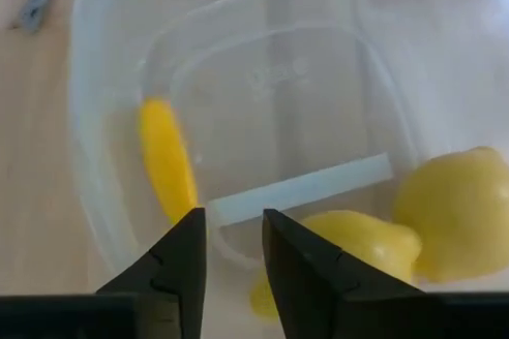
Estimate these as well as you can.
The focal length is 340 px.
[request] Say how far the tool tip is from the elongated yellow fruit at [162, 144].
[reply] approx. 0.05 m
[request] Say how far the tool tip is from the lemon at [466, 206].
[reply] approx. 0.08 m
